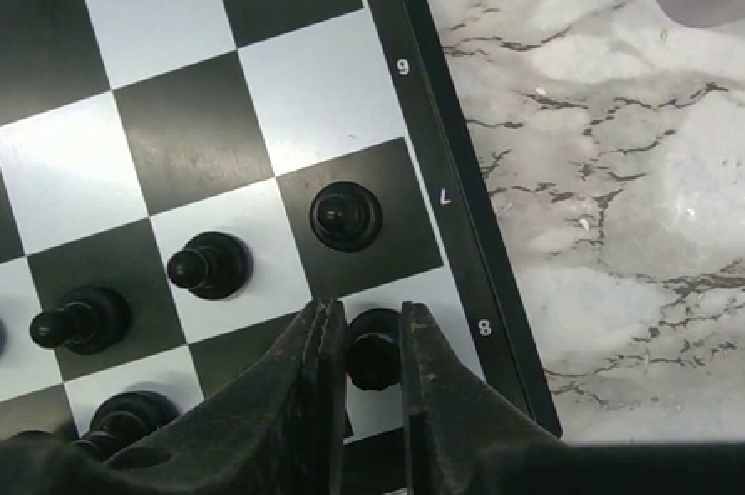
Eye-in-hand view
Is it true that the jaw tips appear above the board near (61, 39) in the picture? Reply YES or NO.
NO.

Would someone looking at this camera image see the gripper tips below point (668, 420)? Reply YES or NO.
NO.

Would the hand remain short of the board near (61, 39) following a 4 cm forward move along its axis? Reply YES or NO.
YES

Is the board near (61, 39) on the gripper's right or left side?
Looks like left.

